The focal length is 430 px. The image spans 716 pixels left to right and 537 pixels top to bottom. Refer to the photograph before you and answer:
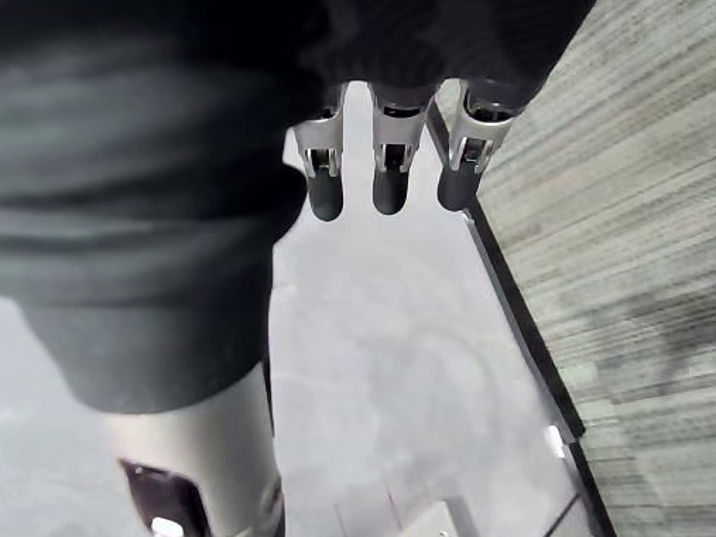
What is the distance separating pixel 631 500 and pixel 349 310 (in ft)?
1.75

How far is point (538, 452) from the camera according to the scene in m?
0.60

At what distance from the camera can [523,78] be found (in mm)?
86

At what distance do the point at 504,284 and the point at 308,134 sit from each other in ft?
2.07

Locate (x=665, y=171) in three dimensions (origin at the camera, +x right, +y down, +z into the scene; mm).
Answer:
(404, -127, 558)

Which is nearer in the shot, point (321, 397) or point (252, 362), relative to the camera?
point (252, 362)

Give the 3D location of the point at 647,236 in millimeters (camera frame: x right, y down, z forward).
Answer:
(395, -44, 580)

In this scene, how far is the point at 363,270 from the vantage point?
50.5cm

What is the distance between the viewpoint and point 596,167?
62.0 cm

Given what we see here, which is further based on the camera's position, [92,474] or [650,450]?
[650,450]

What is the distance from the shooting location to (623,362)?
61.6cm

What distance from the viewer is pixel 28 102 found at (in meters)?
0.04

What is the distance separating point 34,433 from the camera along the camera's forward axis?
0.885ft

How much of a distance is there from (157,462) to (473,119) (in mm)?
114

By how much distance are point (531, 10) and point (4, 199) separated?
0.257 feet

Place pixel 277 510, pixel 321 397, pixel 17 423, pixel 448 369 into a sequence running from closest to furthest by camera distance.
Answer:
pixel 277 510 < pixel 17 423 < pixel 321 397 < pixel 448 369

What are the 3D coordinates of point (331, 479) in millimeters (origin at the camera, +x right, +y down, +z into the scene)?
(-25, 192, 387)

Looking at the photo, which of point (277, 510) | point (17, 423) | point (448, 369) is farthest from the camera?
point (448, 369)

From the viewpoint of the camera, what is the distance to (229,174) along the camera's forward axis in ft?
0.19

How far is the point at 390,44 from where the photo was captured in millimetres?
70

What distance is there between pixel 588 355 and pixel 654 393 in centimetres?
9.6

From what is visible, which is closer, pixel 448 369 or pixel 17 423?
pixel 17 423

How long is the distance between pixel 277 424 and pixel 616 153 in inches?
22.59
